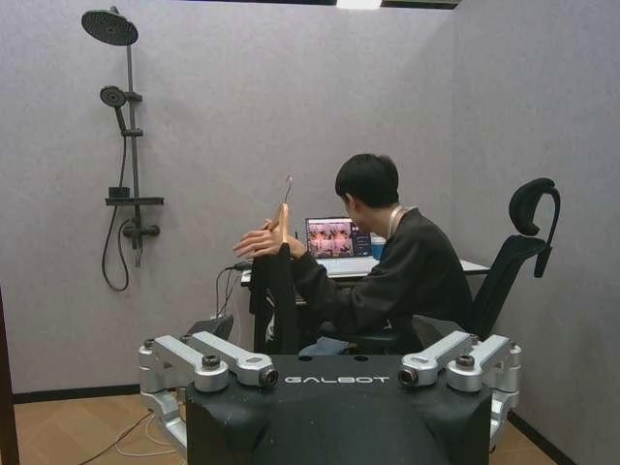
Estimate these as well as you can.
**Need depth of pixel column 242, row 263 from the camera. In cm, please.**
166 cm

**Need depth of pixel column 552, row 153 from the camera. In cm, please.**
131 cm

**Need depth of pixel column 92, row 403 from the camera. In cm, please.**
176 cm

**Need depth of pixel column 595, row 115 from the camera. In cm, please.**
114 cm

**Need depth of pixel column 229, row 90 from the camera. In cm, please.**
179 cm

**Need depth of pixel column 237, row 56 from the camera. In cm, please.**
178 cm

